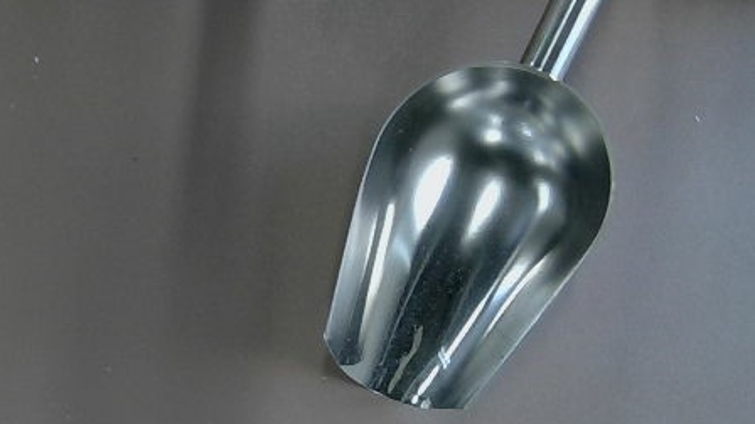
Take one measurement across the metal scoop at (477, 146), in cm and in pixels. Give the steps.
Actual size ~ 9.2 cm
Endpoints: (390, 117), (611, 191)
Size in the image = sqrt((611 - 390)**2 + (191 - 117)**2) = 233 px
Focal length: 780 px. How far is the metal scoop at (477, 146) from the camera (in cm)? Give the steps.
Distance = focal length * actual size / size in the image = 780 * 9.2 / 233 = 30.8 cm
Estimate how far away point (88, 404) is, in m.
0.36
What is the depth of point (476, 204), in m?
0.33
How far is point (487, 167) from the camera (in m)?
0.33
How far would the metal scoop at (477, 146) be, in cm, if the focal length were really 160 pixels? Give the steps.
Distance = focal length * actual size / size in the image = 160 * 9.2 / 233 = 6.3 cm
